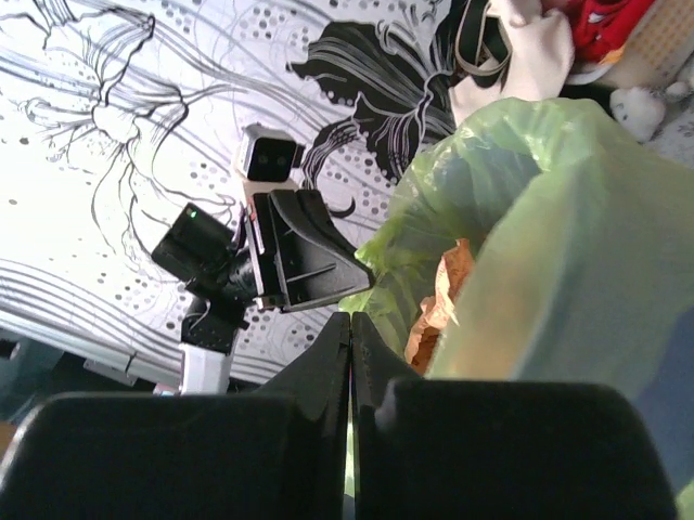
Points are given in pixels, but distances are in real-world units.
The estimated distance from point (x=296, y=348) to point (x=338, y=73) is 0.56 m.
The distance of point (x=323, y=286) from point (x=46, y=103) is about 0.72 m.
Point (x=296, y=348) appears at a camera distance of 0.91 m.
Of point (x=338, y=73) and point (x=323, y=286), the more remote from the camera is point (x=338, y=73).
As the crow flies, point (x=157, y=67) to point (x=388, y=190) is 0.47 m.
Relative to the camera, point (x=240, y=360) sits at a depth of 0.89 m.
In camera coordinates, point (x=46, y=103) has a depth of 0.72 m.
